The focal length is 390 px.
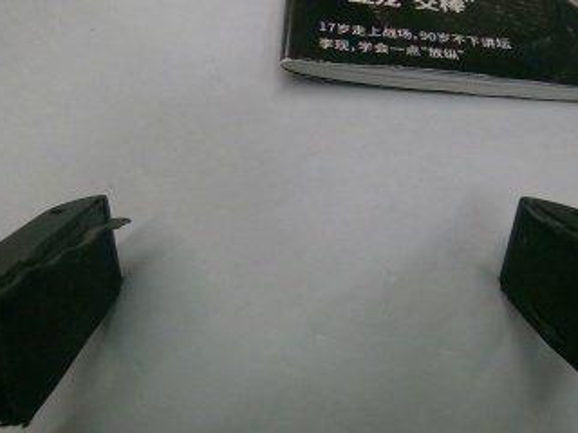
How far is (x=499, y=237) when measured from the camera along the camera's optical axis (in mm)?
101

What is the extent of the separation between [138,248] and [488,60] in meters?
0.115

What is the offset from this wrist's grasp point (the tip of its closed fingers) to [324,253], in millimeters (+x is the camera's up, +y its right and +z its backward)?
(-3, 0, 15)

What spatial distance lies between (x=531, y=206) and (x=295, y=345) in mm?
57

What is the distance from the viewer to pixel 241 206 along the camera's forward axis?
10.2 centimetres

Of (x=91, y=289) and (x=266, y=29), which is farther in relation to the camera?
(x=266, y=29)

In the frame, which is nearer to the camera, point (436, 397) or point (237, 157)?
point (436, 397)

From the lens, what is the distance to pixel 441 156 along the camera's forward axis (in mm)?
109

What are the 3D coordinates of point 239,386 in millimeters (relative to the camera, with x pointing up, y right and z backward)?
(-37, -11, -85)

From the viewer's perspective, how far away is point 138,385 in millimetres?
85

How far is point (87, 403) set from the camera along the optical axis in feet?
0.272

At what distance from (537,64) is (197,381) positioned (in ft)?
0.431

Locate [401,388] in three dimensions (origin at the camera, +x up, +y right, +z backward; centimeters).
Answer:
(-3.8, 2.5, -8.6)

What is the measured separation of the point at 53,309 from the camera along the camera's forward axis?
0.063 metres

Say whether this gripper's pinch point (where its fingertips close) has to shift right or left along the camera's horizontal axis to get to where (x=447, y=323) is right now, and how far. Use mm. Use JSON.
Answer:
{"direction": "right", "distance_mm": 28}

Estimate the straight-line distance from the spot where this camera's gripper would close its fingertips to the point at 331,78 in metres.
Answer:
0.049

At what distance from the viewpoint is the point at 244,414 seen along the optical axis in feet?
0.273

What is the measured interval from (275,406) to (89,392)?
4.1 cm

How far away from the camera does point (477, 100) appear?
4.63 inches

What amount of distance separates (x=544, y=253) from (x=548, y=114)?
0.211ft

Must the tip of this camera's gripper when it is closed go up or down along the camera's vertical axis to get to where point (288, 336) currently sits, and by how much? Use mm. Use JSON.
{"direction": "down", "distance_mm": 21}

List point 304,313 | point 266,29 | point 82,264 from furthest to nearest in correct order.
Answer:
point 266,29 → point 304,313 → point 82,264

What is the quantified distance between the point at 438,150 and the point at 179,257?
0.249 feet

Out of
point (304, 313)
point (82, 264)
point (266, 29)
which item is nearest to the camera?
point (82, 264)

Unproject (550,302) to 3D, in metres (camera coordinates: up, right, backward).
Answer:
(-0.016, 0.048, -0.072)

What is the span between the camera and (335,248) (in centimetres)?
9.8
